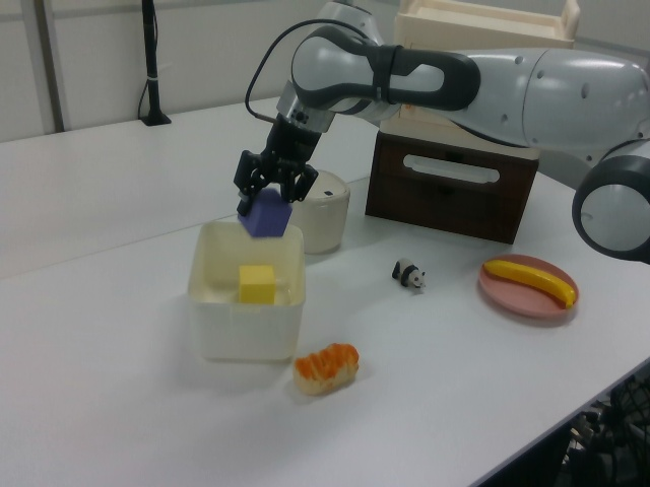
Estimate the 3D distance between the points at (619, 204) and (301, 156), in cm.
49.2
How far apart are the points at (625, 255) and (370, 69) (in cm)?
34.7
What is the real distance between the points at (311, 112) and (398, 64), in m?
0.223
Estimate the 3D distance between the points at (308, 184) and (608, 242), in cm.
52.8
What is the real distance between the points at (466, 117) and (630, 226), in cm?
21.5
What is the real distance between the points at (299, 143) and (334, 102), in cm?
15.9
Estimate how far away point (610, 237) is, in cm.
59.6
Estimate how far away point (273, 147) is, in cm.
94.5
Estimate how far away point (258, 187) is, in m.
0.972
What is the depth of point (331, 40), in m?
0.764
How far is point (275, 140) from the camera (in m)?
0.942
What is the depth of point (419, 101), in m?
0.704
